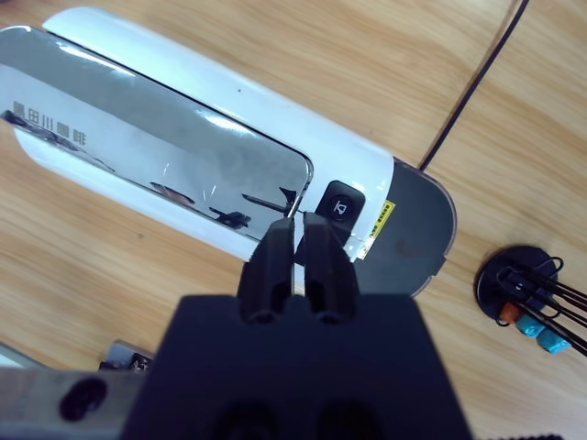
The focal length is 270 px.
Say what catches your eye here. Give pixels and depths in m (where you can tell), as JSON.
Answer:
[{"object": "black wire capsule holder", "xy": [527, 293]}, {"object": "black button", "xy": [338, 204], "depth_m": 0.132}]

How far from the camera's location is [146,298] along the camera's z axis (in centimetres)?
38.9

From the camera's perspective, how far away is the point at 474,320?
38.6 cm

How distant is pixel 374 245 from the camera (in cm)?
19.2

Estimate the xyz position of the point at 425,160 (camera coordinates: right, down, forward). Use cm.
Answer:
(15.3, -8.8, 33.5)

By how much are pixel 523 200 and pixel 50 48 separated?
0.463m

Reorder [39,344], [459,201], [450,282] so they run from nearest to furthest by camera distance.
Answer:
[459,201] < [450,282] < [39,344]

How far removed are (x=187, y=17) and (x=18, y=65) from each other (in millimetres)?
251

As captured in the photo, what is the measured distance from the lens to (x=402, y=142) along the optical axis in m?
0.334

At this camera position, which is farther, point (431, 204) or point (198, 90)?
point (431, 204)

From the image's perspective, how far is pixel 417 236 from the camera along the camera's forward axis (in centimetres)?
18.9

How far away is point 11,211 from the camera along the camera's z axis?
1.197 ft

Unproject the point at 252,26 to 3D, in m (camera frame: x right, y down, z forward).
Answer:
(-0.055, -0.236, 0.309)

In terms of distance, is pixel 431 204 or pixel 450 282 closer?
pixel 431 204

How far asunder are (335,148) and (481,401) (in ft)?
1.610

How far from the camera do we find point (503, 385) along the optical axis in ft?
1.344

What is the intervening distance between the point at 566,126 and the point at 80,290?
2.236 ft

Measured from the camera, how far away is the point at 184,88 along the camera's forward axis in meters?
0.129
